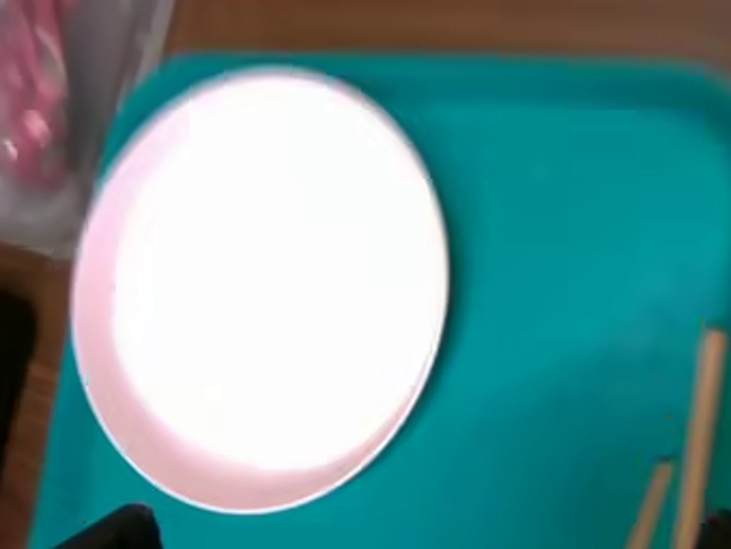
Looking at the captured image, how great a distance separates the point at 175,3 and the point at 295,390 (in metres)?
0.204

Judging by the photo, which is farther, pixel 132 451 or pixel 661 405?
pixel 132 451

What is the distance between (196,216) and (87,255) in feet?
0.184

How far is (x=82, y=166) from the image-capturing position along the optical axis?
359 millimetres

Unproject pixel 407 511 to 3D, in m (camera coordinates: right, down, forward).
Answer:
(0.017, 0.092, 0.270)

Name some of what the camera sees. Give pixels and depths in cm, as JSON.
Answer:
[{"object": "plate", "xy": [263, 280], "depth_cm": 30.6}]

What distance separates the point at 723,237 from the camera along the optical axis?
23.3 cm

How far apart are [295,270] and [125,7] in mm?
170

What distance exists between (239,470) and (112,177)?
0.477 feet

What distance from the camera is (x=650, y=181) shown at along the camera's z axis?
0.807 feet

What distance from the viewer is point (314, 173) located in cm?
29.9

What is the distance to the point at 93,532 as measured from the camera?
8.4cm

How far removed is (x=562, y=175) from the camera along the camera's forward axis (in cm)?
26.0

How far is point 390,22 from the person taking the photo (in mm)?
303

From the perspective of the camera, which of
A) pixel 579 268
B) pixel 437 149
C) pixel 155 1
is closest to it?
pixel 579 268

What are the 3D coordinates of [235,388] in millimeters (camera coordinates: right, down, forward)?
(-55, 49, 305)

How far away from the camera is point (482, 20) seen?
0.285 m

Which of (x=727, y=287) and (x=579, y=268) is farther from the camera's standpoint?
(x=579, y=268)
